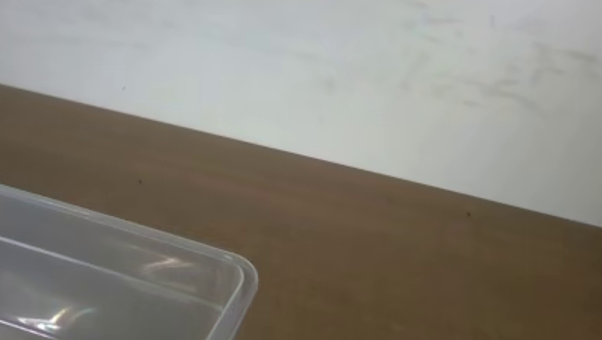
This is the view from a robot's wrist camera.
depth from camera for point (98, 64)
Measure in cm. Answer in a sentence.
I'd say 65.5 cm.
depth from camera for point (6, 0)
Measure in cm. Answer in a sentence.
I'd say 64.6 cm.
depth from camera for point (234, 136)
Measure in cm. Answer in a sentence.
I'd say 65.6 cm.
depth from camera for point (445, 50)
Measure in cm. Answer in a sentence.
I'd say 56.2 cm.
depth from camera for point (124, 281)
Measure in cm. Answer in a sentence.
I'd say 27.3 cm.
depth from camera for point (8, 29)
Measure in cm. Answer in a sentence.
I'd say 66.2 cm.
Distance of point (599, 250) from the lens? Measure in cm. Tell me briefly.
Roughly 54.5 cm.
